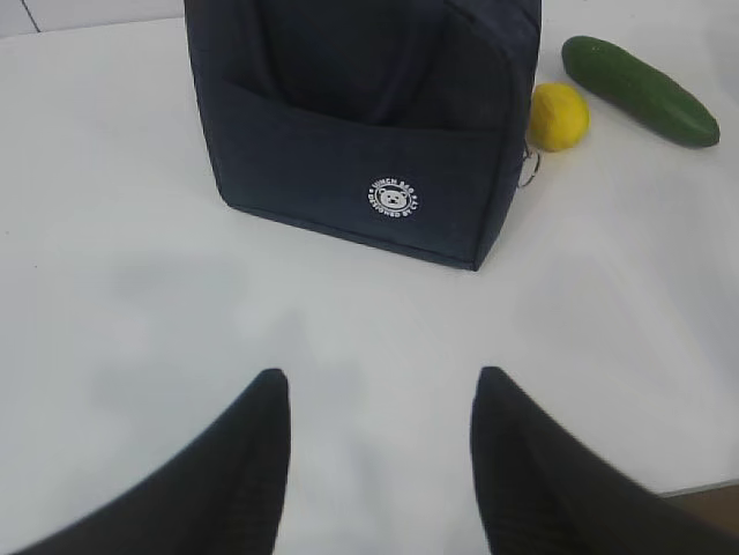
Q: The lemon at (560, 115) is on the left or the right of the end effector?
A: right
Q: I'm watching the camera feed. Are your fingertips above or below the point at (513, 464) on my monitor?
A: above
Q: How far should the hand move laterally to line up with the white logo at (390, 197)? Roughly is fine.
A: 1 cm right
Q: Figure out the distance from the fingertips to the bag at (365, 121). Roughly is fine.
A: about 26 cm
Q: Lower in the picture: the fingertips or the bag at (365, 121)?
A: the fingertips
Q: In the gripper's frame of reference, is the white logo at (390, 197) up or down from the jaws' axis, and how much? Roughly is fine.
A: 3 cm down
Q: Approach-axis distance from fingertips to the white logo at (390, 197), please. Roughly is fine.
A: about 28 cm
